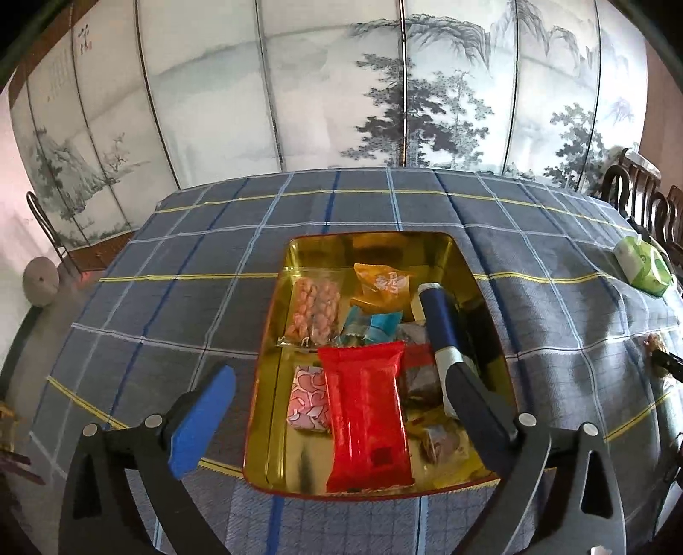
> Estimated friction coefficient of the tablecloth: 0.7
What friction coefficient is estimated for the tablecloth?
0.7
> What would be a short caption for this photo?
Robot gripper over a tray of packaged items
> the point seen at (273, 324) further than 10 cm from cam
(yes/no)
Yes
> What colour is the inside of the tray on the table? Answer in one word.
Gold
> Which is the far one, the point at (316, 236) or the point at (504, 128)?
The point at (504, 128)
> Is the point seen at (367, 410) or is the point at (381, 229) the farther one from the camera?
The point at (381, 229)
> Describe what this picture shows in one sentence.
A gripper with dark jaws reaches over a shiny tray of wrapped packets on a cloth-covered table, with a screen painted with trees and mountains behind it.
